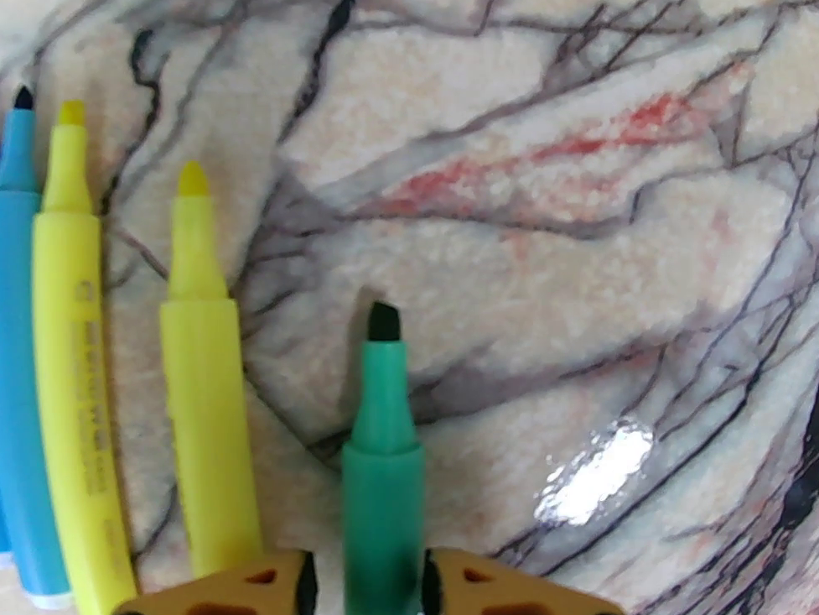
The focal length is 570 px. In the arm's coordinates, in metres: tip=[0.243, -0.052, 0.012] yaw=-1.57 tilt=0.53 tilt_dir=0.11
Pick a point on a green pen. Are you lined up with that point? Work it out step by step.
Green pen: pixel (380, 479)
Spot straight below the gripper: (385, 527)
Error right in the picture ≈ -0.001 m
Error up in the picture ≈ 0.010 m
Picture right, in the arm's axes = (cos(yaw), sin(yaw)) = (cos(-1.57), sin(-1.57)) = (0.001, -1.000)
Picture up, in the arm's axes = (-sin(yaw), cos(yaw)) = (1.000, 0.001)
Move = error right × picture right + error up × picture up = -0.001 × (0.001, -1.000) + 0.010 × (1.000, 0.001) = (0.010, 0.001) m
Goal = tip + move = (0.243, -0.052) + (0.010, 0.001) = (0.253, -0.051) m
Length of the move = √(0.010² + 0.001²) = 0.010 m
Lined up (within 0.02 m)? 0.010 < 0.02, so yes
